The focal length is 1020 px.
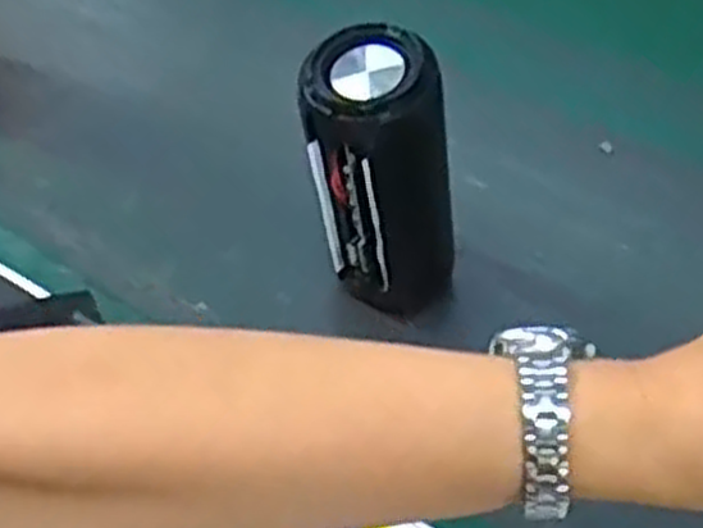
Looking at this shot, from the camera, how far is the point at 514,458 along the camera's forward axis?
0.939 ft

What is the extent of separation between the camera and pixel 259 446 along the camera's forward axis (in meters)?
0.284

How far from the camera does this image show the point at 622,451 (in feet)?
0.916

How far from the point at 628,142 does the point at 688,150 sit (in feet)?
0.115

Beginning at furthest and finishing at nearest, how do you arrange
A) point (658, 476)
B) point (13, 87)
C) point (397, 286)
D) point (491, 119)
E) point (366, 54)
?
point (13, 87), point (491, 119), point (397, 286), point (366, 54), point (658, 476)

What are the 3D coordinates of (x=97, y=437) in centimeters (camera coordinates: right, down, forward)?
(-6.8, 4.7, 27.8)

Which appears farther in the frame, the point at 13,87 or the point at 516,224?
the point at 13,87

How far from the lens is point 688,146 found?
0.599 meters

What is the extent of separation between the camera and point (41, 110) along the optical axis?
0.691 meters

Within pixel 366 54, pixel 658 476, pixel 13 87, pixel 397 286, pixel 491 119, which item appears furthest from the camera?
pixel 13 87

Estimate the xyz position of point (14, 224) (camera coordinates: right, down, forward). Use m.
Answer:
(-0.191, -0.022, 0.589)

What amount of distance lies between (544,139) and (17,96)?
0.358 m

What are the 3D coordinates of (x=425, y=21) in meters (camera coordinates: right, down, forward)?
(0.044, -0.143, 0.603)

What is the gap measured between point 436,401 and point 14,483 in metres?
0.117

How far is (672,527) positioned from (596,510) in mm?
33

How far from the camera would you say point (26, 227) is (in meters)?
0.588

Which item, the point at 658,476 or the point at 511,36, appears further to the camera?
the point at 511,36

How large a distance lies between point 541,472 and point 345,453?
0.056 meters

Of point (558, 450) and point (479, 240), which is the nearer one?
point (558, 450)

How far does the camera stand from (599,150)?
1.977 ft

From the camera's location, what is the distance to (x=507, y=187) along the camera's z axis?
0.599 meters

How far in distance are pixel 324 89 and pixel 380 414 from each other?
19.6cm

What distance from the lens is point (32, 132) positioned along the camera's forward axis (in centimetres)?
67.2
